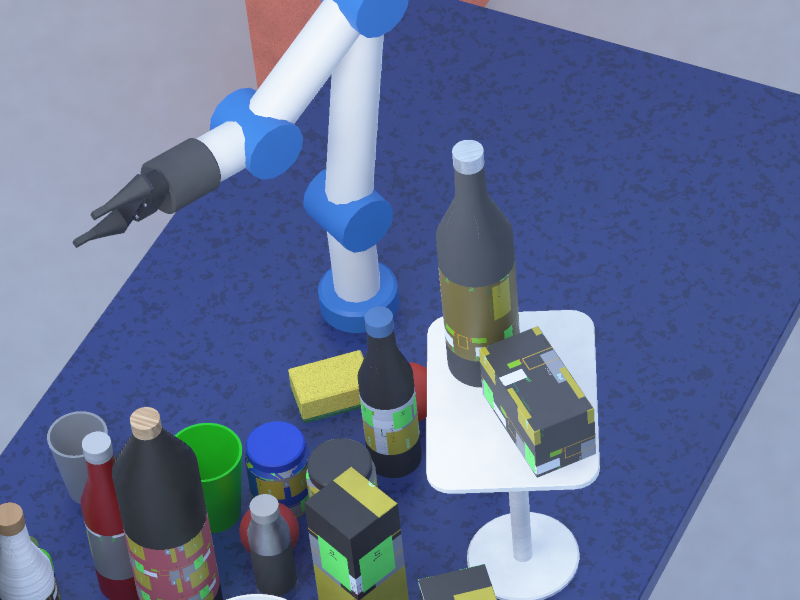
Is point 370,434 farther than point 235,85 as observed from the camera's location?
No

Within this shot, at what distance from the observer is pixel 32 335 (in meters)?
4.980

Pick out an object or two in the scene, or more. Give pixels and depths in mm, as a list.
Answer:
- bottle (164, 514): 3253 mm
- cup (217, 471): 3517 mm

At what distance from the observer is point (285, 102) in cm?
340.9

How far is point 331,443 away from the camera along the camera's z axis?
3.425 meters

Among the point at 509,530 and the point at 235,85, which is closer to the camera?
the point at 509,530

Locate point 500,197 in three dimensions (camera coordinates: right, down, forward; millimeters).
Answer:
(119, -122, 3817)

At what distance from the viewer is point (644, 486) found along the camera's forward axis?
350.4 cm

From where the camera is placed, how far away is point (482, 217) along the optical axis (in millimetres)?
3111

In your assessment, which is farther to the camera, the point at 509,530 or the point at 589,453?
the point at 509,530

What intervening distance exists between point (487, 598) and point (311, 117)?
3.121 ft

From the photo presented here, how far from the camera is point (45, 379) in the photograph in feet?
16.129

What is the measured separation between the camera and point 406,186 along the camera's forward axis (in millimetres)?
3841

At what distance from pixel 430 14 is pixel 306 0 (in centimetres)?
77.4

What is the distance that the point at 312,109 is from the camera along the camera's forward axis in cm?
394.2

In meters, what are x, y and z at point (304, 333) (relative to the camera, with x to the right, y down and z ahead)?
(-0.110, 0.038, 3.692)

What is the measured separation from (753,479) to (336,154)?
4.492 ft

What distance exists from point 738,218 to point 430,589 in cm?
79.6
